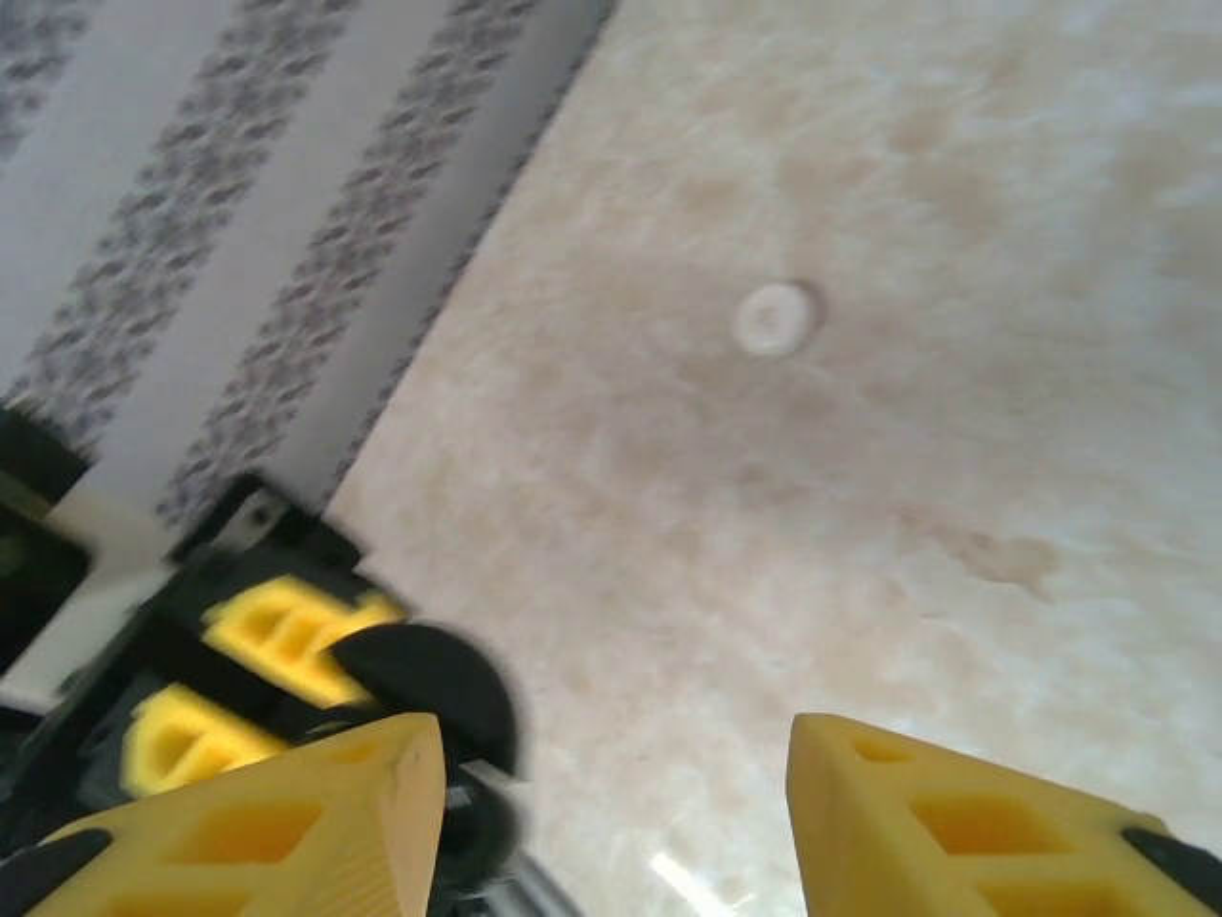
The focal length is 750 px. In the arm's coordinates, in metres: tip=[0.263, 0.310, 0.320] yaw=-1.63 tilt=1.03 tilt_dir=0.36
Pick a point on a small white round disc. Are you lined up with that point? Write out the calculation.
Small white round disc: at (774, 319)
Spot straight below the gripper: (1008, 804)
Gap right in the picture ~ -0.070 m
Gap up in the picture ~ 0.269 m
Picture right, in the arm's axes = (cos(yaw), sin(yaw)) = (cos(-1.63), sin(-1.63)) = (-0.059, -0.998)
Picture up, in the arm's axes = (-sin(yaw), cos(yaw)) = (0.998, -0.059)
Move = gap right * picture right + gap up * picture up = -0.070 * (-0.059, -0.998) + 0.269 * (0.998, -0.059) = (0.273, 0.054) m
New position = tip + move = (0.263, 0.310) + (0.273, 0.054) = (0.536, 0.364) m
Length of the move = sqrt(0.273**2 + 0.054**2) = 0.278 m
Lined up (within 0.02 m)? 0.278 >= 0.02, so no
